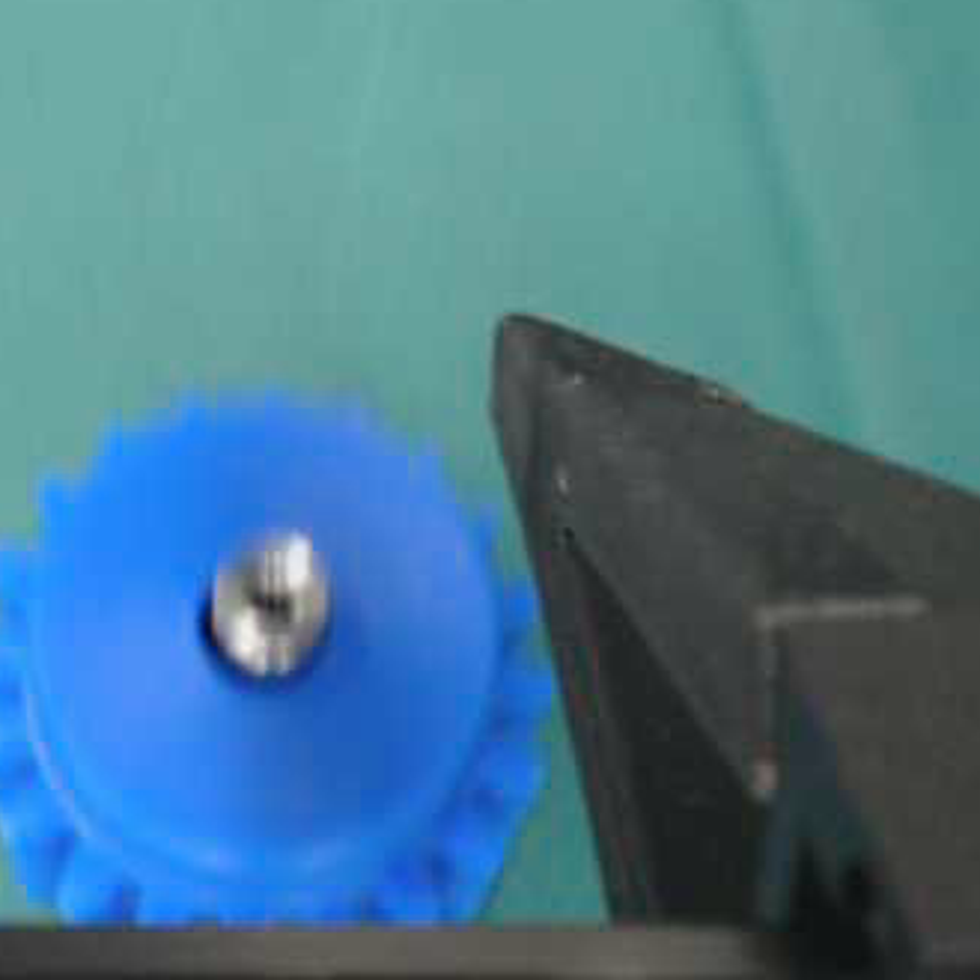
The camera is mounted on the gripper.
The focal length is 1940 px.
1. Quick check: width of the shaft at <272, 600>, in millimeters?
12 millimeters
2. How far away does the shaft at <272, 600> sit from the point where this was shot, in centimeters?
19.6 centimeters
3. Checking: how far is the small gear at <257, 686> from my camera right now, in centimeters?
19.5 centimeters
